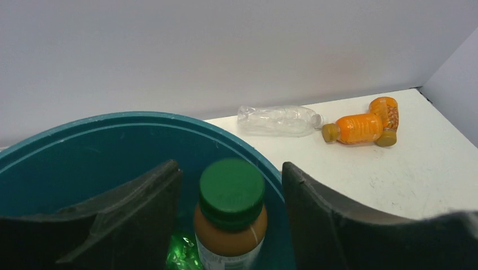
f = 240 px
the teal bin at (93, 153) lateral position vs fingertips:
left 119 mm
jaw tips to the teal bin forward along the tool axis:
39 mm
